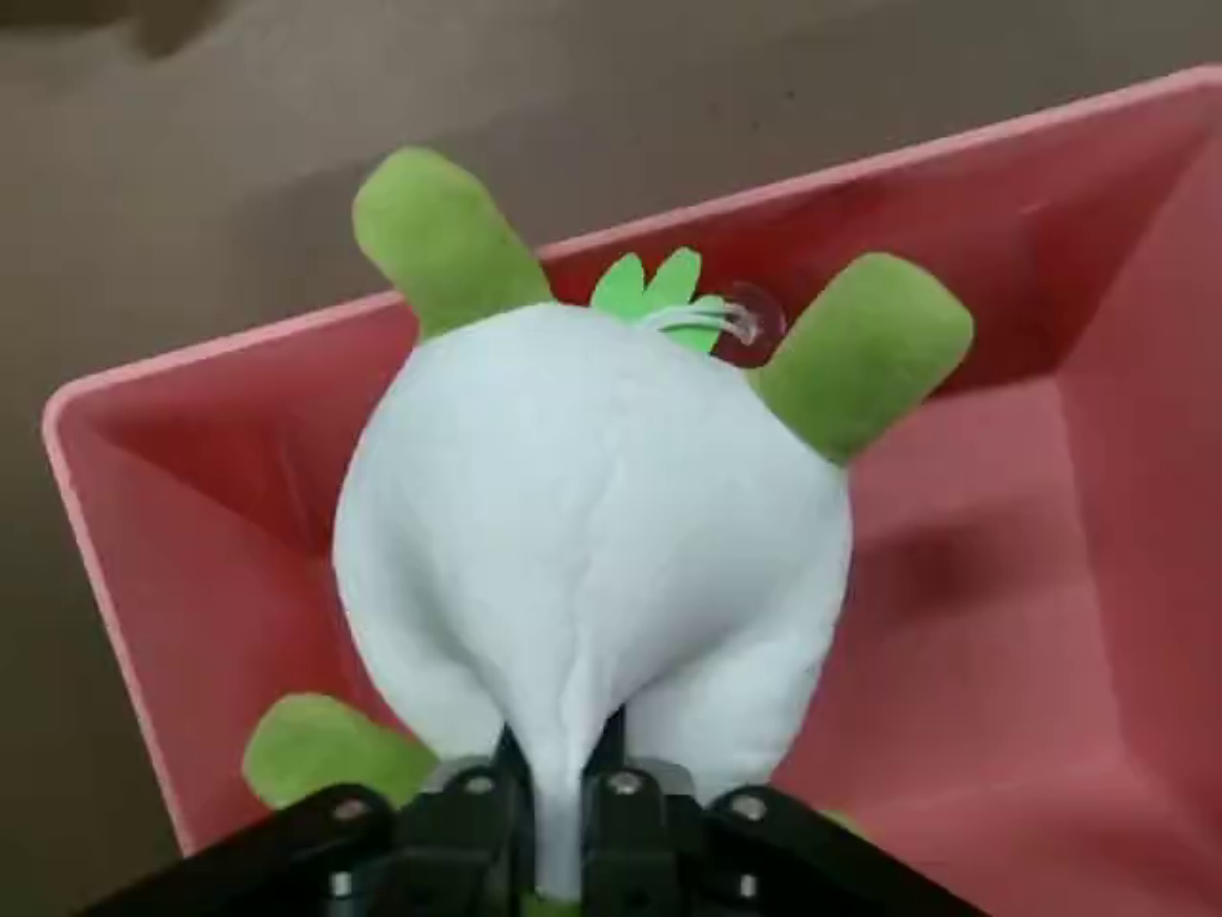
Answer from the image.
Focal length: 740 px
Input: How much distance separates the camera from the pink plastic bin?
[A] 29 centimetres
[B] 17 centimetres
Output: [A] 29 centimetres
